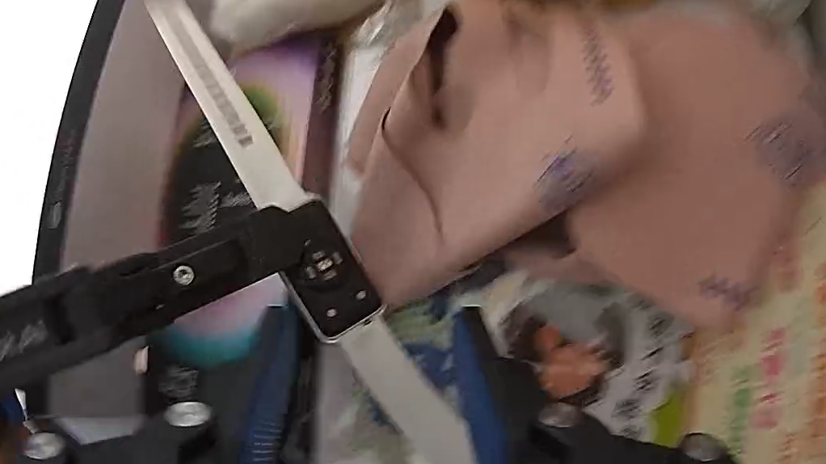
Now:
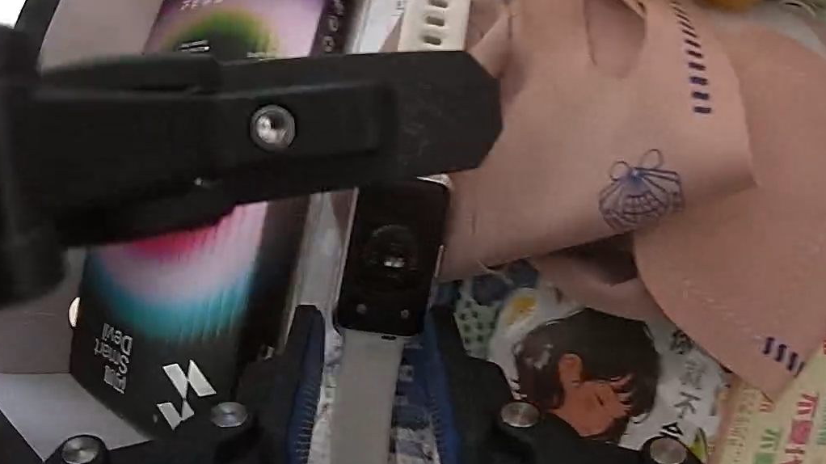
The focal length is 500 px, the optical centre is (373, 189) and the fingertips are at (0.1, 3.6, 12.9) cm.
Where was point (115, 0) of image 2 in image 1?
[142, 88]
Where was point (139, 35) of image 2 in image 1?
[167, 118]
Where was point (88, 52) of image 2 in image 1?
[125, 139]
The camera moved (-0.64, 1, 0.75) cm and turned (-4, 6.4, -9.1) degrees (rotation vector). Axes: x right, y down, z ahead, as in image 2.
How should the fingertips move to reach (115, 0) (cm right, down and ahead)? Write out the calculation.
In image 1: (142, 88)
Lens distortion: too large to triangulate
Depth ≈ 22.7 cm
Right of the camera ≈ -13.7 cm
Down from the camera ≈ -10.1 cm
From the fingertips = (right, down, depth) - fingertips = (-13.7, -10.1, 22.7) - (0.1, 3.6, 12.9) = (-13.8, -13.7, 9.8) cm
Between the fingers? no
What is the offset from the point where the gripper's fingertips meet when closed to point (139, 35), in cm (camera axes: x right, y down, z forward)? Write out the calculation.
In image 1: (167, 118)
Lens distortion: too large to triangulate
Depth ≈ 24.6 cm
Right of the camera ≈ -13.0 cm
Down from the camera ≈ -8.5 cm
From the fingertips = (right, down, depth) - fingertips = (-13.0, -8.5, 24.6) - (0.1, 3.6, 12.9) = (-13.1, -12.1, 11.7) cm
Between the fingers? no
